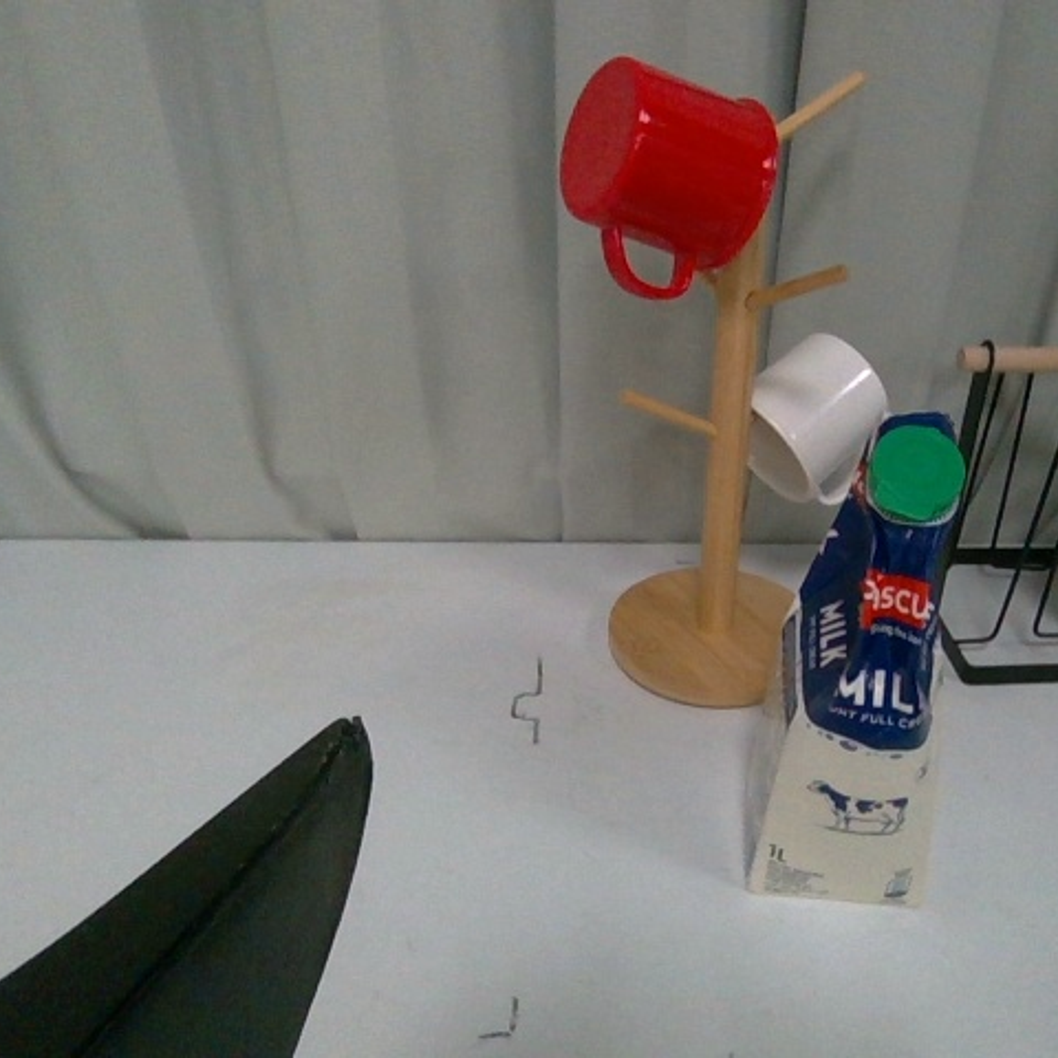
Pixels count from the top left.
Query: Can you tell how far the green cap at (915, 463) is from the camera? No need to be exact. Tell me briefly.
Result: Looks like 28 cm.
Query: Does the cup at (666, 159) measure less than 4.1 cm from side to side?
Result: no
Query: Quick one: is the green cap at (915, 463) under 1 cm wide?
Result: no
